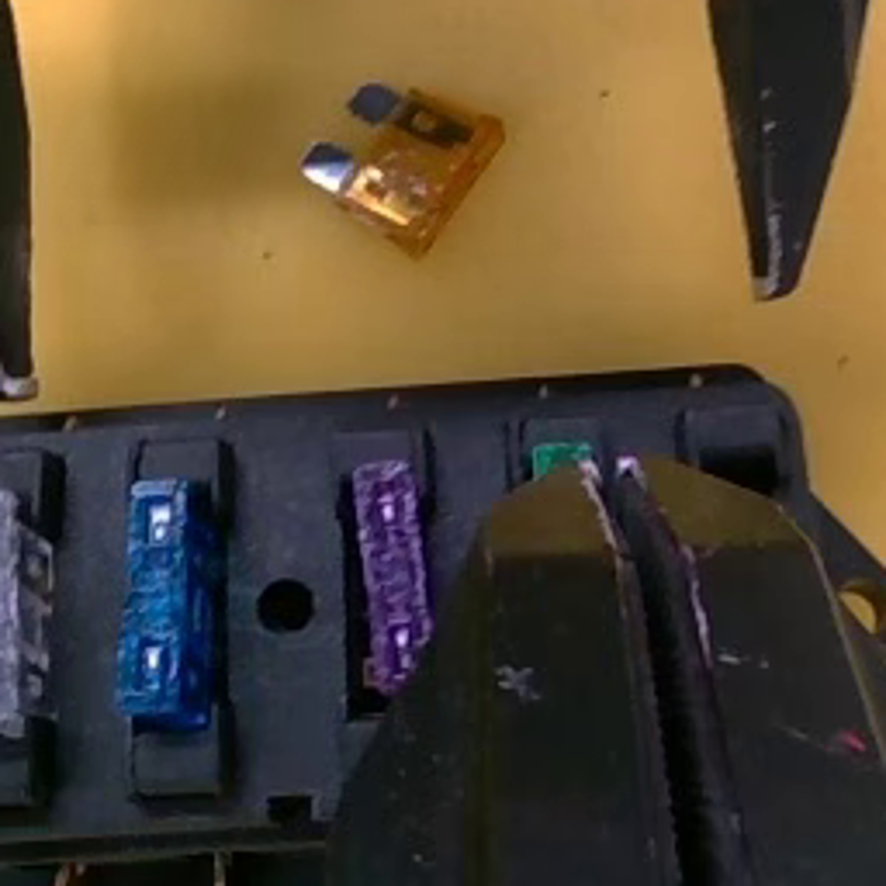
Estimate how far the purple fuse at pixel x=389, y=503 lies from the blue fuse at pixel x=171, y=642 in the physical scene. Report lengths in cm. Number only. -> 2.2
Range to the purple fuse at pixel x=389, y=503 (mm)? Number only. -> 120
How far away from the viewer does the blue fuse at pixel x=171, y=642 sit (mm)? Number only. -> 112
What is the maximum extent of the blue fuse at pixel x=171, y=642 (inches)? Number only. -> 0.8
